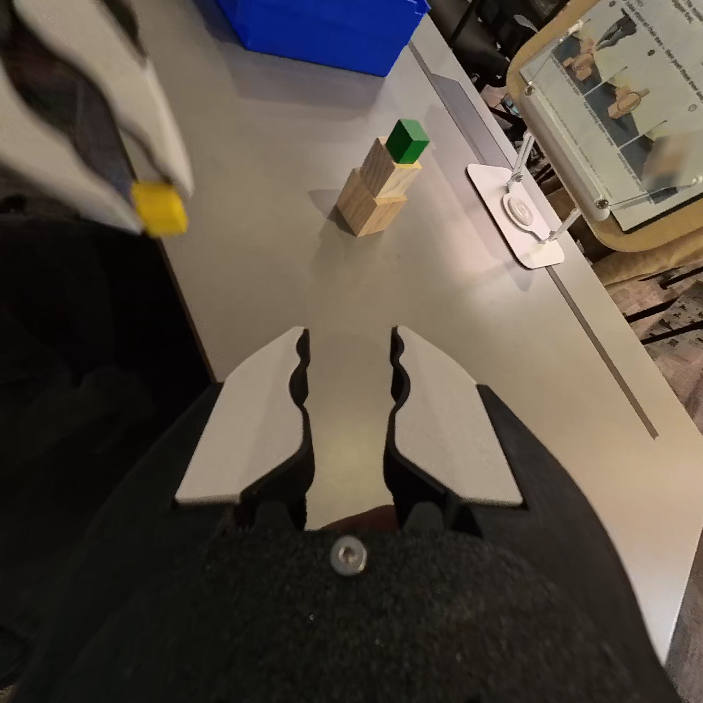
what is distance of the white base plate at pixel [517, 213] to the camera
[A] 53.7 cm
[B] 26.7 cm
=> [A] 53.7 cm
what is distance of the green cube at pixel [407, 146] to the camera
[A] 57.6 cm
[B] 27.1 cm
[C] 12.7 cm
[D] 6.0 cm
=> [B] 27.1 cm
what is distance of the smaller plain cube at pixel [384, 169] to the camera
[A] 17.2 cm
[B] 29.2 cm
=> [B] 29.2 cm
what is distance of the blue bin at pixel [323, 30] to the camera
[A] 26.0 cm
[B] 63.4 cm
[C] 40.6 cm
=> [C] 40.6 cm
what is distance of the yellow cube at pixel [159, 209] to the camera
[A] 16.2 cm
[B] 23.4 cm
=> [A] 16.2 cm
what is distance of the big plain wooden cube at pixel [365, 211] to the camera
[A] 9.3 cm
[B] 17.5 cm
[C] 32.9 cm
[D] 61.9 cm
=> [C] 32.9 cm
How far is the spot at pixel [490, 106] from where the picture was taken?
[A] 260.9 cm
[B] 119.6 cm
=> [A] 260.9 cm
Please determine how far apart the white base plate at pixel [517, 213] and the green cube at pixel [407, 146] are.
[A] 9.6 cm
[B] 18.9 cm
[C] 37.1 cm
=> [C] 37.1 cm
